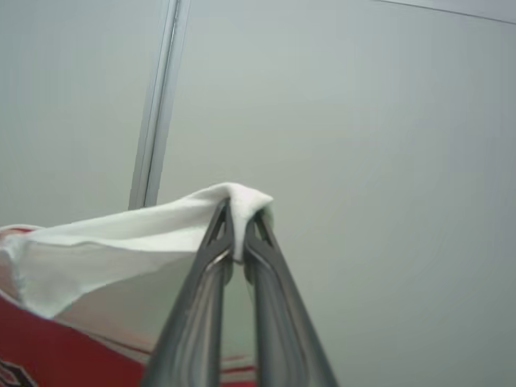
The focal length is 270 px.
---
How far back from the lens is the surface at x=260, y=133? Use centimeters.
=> Approximately 67 cm.
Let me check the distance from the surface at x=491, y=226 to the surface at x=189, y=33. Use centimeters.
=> Approximately 92 cm.
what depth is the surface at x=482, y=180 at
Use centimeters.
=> Approximately 69 cm.
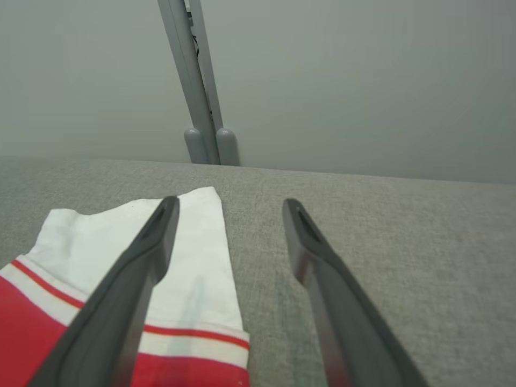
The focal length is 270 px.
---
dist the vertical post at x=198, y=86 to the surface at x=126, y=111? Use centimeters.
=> Approximately 17 cm.
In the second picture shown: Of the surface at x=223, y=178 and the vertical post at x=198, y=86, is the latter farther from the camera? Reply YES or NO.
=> YES.
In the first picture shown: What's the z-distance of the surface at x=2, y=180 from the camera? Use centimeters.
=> Approximately 63 cm.
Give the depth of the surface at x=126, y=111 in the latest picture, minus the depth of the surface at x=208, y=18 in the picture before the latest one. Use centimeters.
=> -16 cm.
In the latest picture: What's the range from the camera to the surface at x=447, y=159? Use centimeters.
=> Approximately 47 cm.
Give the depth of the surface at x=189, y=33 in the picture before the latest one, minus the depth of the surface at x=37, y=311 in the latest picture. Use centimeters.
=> 53 cm.
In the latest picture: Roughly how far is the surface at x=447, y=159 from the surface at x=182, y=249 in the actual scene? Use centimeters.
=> Approximately 48 cm.
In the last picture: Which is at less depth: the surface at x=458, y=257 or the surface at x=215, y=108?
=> The surface at x=458, y=257.
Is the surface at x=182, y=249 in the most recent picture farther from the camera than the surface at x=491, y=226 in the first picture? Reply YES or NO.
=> NO.
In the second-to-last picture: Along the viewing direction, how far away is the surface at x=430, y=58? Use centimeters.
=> Approximately 69 cm.
